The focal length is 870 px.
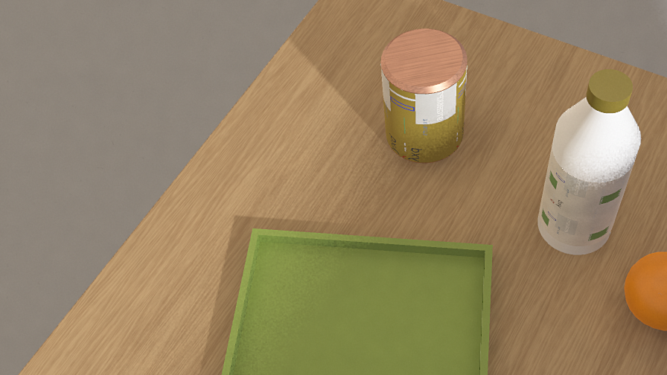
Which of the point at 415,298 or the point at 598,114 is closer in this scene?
the point at 598,114

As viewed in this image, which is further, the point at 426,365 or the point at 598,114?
the point at 426,365

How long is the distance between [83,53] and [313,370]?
1.501 meters

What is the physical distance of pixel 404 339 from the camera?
0.722 metres

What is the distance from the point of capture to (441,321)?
727mm

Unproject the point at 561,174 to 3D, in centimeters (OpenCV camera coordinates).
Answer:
(17.6, -1.0, 67.6)

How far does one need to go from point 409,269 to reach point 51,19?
1.604m

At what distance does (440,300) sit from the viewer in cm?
73.8

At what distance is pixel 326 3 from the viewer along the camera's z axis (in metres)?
0.949

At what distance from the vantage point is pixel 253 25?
202.4cm

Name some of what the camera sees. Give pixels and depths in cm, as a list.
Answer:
- can [424, 94]: 73.3 cm
- bottle [589, 166]: 64.6 cm

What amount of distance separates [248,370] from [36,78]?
4.823 feet

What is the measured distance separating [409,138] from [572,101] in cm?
17.6

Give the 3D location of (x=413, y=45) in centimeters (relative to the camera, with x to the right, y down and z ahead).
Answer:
(6.9, -12.3, 75.7)

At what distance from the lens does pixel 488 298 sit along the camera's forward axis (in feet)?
2.366

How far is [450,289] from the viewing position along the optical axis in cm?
74.3

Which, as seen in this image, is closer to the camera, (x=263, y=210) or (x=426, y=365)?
(x=426, y=365)

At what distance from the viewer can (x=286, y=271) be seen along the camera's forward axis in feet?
2.516
